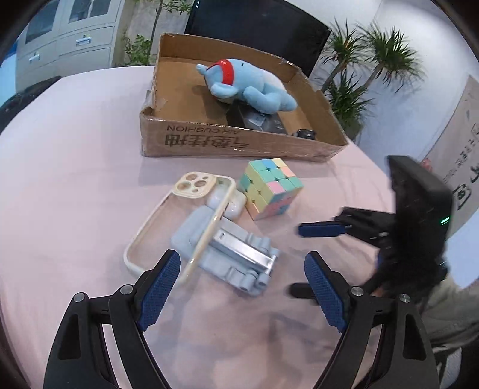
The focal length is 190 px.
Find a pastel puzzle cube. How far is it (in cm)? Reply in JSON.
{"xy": [270, 185], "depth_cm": 22.4}
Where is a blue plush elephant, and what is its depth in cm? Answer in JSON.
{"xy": [230, 80], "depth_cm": 30.5}
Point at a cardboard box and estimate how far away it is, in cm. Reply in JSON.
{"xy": [187, 103], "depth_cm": 33.7}
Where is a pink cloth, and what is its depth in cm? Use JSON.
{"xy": [200, 338], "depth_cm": 13.9}
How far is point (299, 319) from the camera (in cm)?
17.8
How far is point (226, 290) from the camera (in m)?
0.180
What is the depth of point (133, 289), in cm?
7.0
